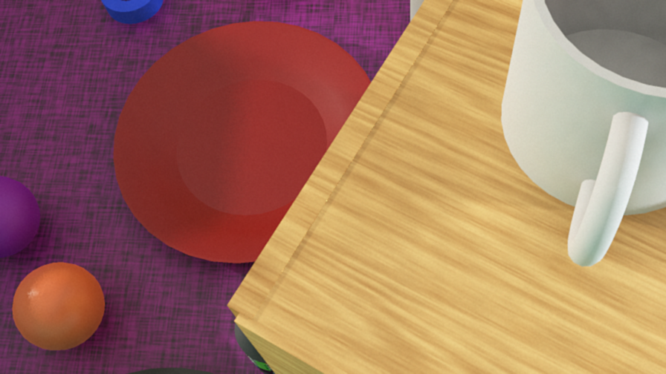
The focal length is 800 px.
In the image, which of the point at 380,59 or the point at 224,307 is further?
the point at 380,59

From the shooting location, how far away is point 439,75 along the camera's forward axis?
32.1cm

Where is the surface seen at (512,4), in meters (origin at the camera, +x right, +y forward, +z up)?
(0.075, 0.332, 0.076)

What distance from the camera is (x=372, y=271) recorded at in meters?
0.29

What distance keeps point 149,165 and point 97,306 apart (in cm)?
13.4

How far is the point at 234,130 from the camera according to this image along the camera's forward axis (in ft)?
2.28

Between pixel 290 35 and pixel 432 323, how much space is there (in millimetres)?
473

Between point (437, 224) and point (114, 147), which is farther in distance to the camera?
point (114, 147)

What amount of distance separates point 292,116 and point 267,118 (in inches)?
0.85

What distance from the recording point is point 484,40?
0.33m

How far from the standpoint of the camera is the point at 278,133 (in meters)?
0.69

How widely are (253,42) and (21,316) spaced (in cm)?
30.3

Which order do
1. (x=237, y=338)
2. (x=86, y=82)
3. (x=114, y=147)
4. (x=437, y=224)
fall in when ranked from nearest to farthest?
(x=437, y=224) < (x=237, y=338) < (x=114, y=147) < (x=86, y=82)

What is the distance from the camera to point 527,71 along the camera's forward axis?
0.842 ft

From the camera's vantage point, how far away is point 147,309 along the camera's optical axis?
63.9 cm

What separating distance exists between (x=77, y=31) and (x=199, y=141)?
17.9cm

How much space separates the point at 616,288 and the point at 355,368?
3.76 inches

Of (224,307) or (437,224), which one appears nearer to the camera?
(437,224)

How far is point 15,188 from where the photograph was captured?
2.084 feet

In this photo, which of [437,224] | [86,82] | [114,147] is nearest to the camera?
[437,224]

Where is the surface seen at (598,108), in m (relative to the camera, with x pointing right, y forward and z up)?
(0.078, 0.234, 0.023)

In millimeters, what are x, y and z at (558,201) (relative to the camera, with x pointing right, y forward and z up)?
(83, 295, -5)

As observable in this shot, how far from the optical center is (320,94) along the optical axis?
698mm
